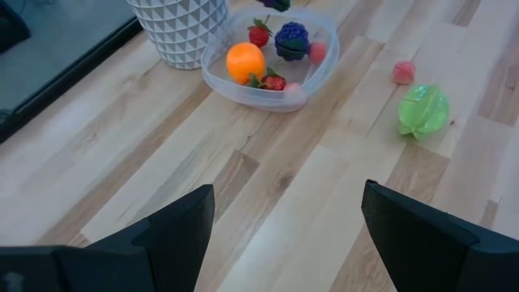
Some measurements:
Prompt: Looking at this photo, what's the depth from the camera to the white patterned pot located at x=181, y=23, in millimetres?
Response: It's roughly 348 mm from the lens.

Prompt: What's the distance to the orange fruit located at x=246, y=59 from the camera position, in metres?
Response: Its depth is about 0.341 m.

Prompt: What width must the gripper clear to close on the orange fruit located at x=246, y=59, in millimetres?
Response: 52 mm

